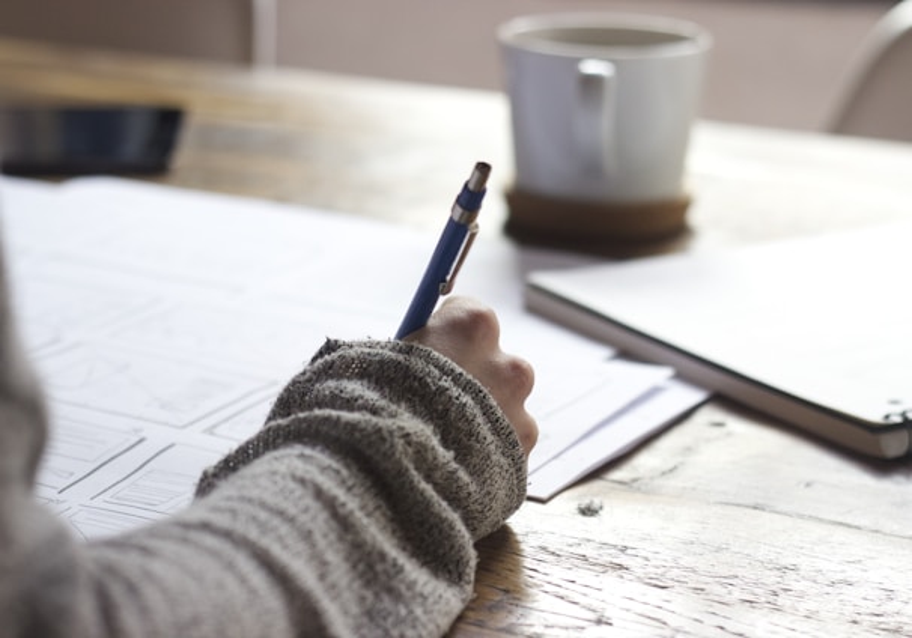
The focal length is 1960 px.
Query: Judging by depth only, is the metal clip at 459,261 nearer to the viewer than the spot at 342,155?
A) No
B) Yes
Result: B
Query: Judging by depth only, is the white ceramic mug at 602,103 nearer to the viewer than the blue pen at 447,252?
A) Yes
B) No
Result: B
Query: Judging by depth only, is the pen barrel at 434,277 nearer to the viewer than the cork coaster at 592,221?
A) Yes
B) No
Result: A
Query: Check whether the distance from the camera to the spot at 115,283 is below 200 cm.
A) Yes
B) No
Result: A
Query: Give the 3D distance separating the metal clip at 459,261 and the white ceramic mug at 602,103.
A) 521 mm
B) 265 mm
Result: B
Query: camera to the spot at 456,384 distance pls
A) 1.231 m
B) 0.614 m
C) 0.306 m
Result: B
